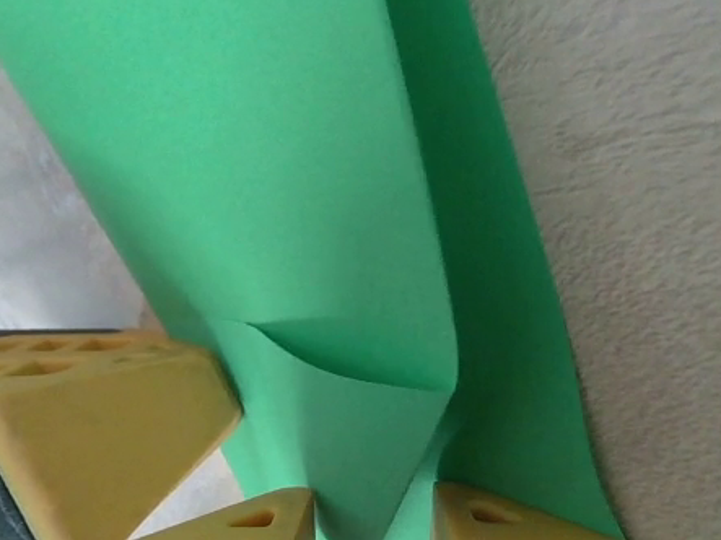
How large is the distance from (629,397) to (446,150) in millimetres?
30

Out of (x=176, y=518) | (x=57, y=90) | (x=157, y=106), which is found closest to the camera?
(x=157, y=106)

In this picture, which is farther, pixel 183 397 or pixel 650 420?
pixel 183 397

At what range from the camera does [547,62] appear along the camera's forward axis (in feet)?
0.17

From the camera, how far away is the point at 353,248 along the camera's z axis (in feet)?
0.25

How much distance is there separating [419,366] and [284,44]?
41 mm

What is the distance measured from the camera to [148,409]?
0.11 m

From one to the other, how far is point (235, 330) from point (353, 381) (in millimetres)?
30

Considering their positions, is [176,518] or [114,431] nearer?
[114,431]

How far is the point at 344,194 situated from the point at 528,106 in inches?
0.99

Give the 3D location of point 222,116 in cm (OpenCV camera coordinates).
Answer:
(-1.8, -2.0, 8.4)

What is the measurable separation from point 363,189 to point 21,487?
0.230ft

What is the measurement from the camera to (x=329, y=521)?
106 mm

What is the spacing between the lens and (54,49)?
0.11 metres

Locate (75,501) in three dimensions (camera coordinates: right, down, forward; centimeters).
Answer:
(-4.4, 3.6, 9.9)

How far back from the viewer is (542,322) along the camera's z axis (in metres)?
0.07

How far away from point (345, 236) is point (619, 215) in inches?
1.30

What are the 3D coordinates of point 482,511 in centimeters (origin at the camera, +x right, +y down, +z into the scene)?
(1.6, 3.1, 8.1)

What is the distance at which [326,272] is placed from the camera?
0.274ft

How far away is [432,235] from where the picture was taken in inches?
2.69

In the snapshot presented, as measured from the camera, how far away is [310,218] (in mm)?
81

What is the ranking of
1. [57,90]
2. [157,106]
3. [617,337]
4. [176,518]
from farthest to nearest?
[176,518], [57,90], [157,106], [617,337]

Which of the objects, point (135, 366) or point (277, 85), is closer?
point (277, 85)
